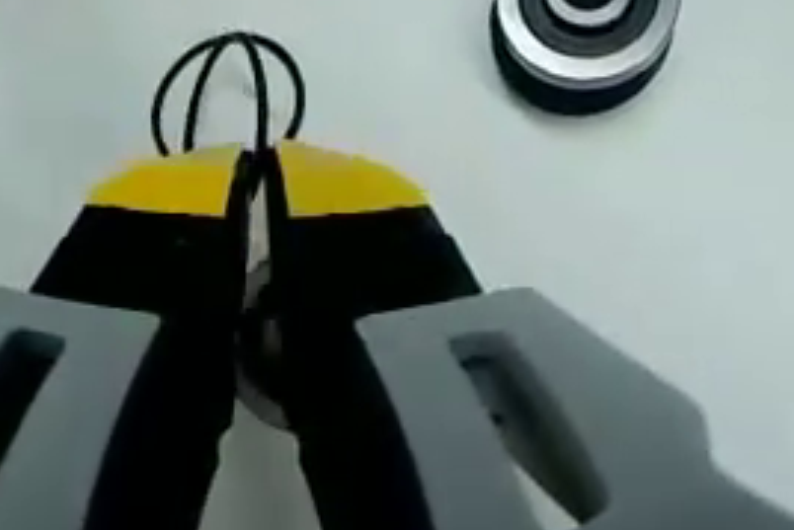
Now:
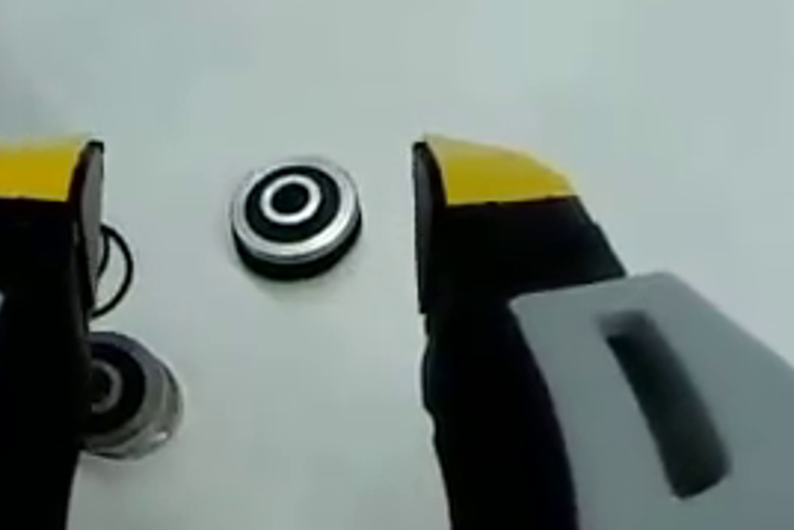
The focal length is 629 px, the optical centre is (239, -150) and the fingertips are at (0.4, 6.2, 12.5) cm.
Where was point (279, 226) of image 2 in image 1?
[569, 27]
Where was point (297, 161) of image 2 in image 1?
out of view
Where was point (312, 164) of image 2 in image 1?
out of view
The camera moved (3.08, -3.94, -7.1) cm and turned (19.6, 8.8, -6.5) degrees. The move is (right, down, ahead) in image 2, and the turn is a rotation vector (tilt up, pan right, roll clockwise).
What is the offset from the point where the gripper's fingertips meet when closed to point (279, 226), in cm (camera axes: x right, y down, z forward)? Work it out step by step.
In image 1: (569, 27)
Lens distortion: too large to triangulate
Depth by eye ≈ 16.9 cm
Right of the camera ≈ 1.3 cm
Down from the camera ≈ 11.6 cm
From the fingertips = (right, down, depth) − fingertips = (1.3, 11.6, 16.9) − (0.4, 6.2, 12.5) = (0.9, 5.4, 4.4) cm
Between the fingers? no
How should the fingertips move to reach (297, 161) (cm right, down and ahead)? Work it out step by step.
In image 1: out of view, so can't triangulate
Depth by eye ≈ 19.2 cm
Right of the camera ≈ 2.0 cm
Down from the camera ≈ 10.5 cm
From the fingertips = (right, down, depth) − fingertips = (2.0, 10.5, 19.2) − (0.4, 6.2, 12.5) = (1.6, 4.3, 6.7) cm
Between the fingers? no
